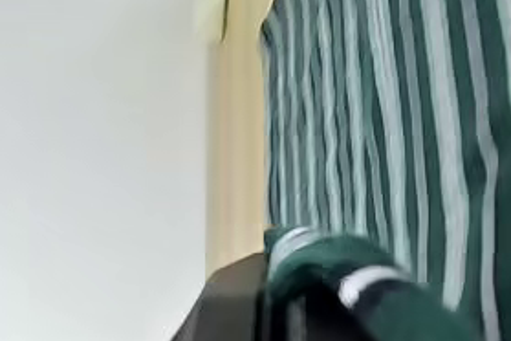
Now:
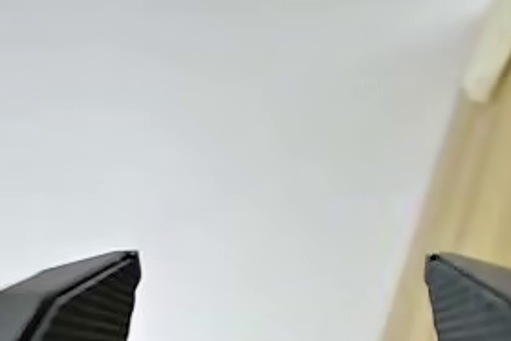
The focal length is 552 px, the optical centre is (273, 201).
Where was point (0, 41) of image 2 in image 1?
out of view
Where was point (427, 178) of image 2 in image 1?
[192, 132]
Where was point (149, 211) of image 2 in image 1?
out of view
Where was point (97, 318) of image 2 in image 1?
on the gripper
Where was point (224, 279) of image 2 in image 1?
[9, 300]
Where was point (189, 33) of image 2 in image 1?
out of view
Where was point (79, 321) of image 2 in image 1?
on the gripper
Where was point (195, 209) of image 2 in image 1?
out of view
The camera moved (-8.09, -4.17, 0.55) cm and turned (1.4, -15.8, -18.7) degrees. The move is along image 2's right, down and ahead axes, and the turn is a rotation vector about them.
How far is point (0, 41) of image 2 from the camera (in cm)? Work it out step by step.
In image 1: out of view, so can't triangulate
Depth ≈ 76.2 cm
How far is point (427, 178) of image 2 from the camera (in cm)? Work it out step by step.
In image 1: (192, 132)
Lens distortion: small
With the camera's turn undone = (192, 132) rotated by (-1.4, 15.8, 18.7) degrees = (367, 148)
Parallax in x = 367 - 427 = -60 px
Pixels from centre = 367 - 273 = 94 px
Depth = (focal length · move right - pixels from centre · move ahead) / parallax = (552 · (-8.09) - 94 · 0.55) / (-60) = (-4465.68 - 51.7) / (-60) = -4517.38 / (-60) = 75.3 cm
